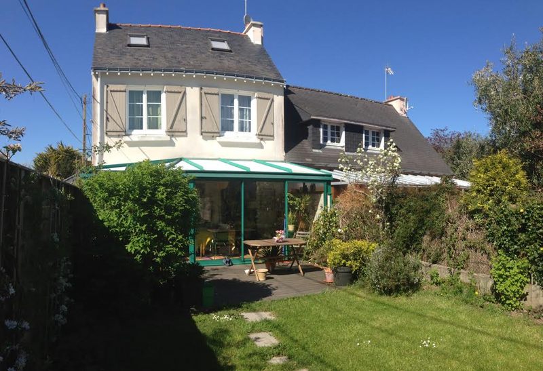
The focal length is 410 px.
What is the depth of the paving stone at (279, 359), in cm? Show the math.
Edges: (268, 361), (288, 359)
Real size ≈ 24.9 cm
Size in pixels = √((288 - 268)² + (361 - 359)²) = 20 px
Depth = focal length × real size / size in pixels = 410 × 24.9 / 20 = 510.4 cm
